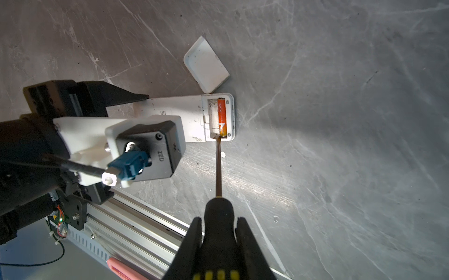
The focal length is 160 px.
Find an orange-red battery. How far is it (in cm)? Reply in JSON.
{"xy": [222, 101], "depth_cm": 18.4}
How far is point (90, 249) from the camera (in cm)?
33.8
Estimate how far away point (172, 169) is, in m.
0.099
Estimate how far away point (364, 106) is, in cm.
15.5
